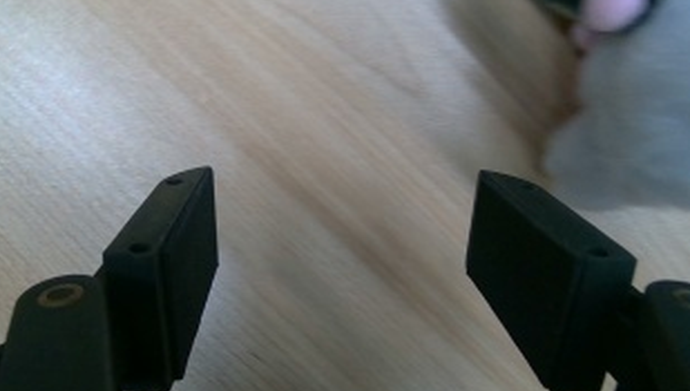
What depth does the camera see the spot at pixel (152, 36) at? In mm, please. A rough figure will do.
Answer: 120 millimeters
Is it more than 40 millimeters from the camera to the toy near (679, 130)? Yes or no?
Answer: yes
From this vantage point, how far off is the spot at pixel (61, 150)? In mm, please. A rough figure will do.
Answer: 120 millimeters
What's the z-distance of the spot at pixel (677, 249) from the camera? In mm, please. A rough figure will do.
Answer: 135 millimeters
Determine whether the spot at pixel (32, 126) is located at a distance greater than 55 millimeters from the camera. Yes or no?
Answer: yes
